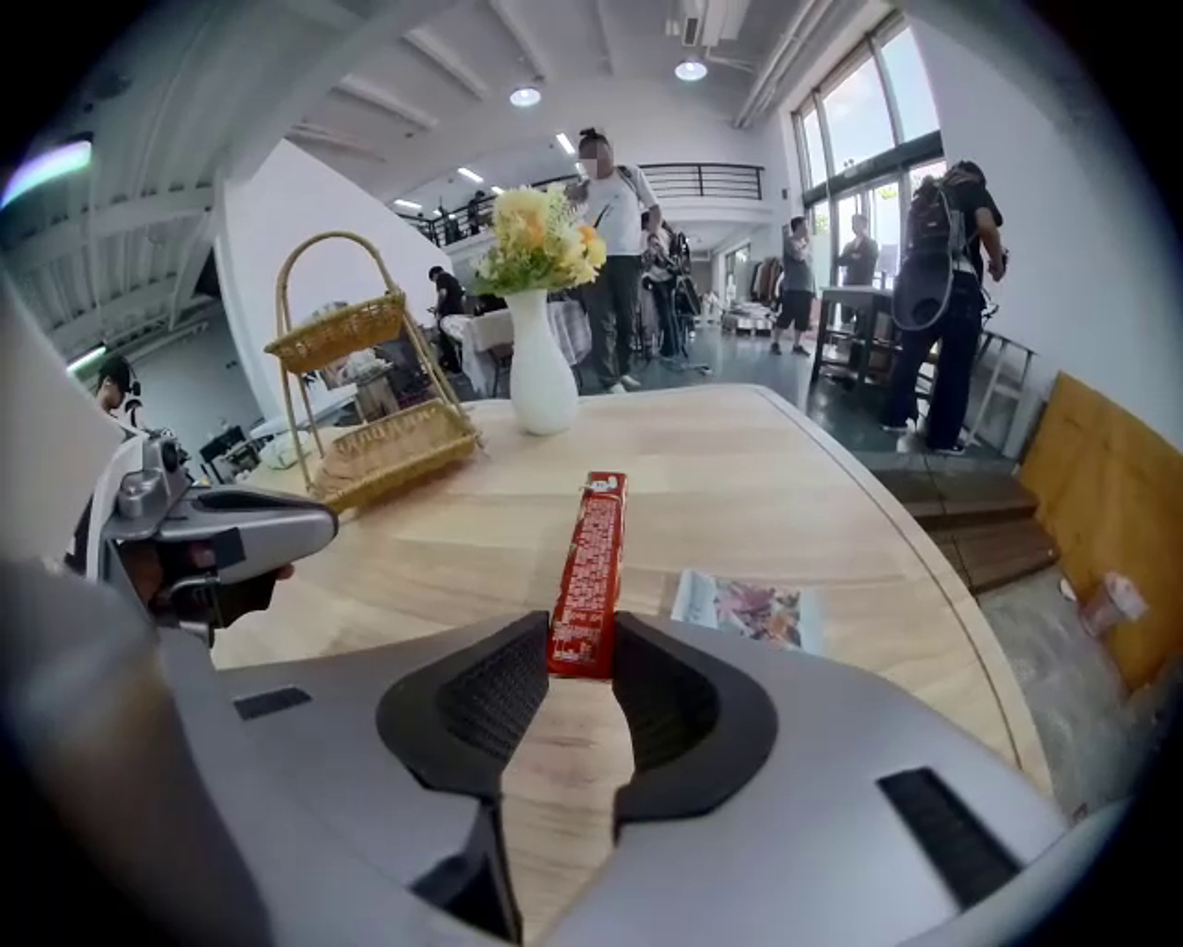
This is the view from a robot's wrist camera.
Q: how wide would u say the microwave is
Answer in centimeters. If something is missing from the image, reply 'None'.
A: None
